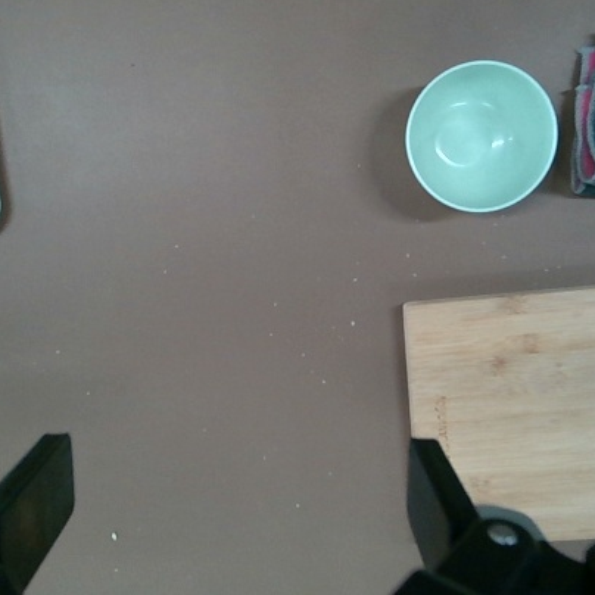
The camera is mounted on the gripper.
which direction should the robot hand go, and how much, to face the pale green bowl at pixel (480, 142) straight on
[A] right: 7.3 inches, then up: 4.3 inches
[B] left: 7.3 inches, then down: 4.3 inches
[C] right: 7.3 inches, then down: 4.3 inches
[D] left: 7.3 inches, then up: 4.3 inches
A

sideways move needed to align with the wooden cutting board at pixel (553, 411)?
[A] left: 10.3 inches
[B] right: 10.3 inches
B

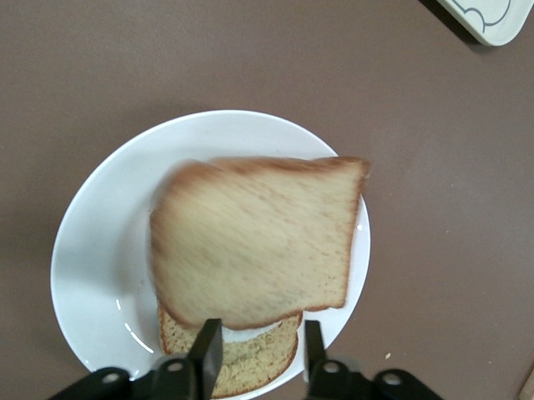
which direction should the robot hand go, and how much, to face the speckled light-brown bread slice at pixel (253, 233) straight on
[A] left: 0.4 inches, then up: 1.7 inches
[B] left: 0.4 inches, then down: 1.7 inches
A

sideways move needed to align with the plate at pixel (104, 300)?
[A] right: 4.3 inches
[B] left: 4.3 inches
B

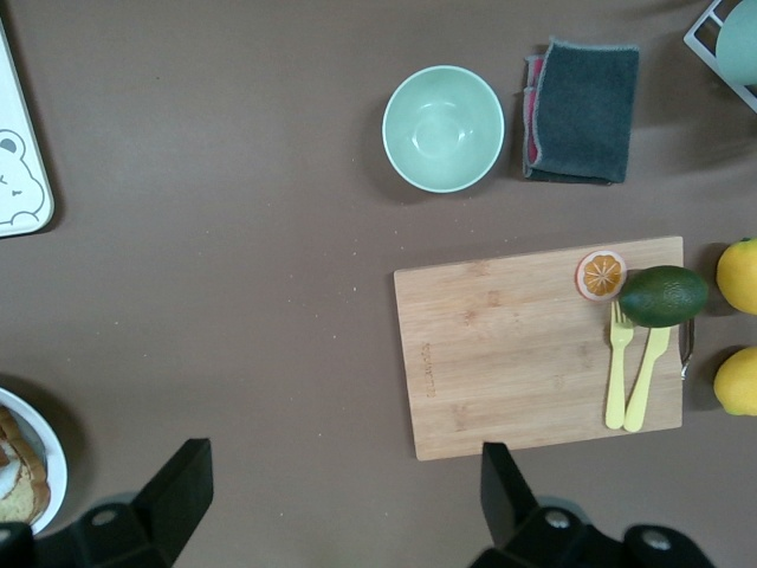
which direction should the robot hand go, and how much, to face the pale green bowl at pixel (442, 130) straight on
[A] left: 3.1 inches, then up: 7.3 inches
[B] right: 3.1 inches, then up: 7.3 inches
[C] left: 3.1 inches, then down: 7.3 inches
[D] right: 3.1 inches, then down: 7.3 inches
B

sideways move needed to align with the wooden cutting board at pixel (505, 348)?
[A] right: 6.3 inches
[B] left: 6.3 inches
A

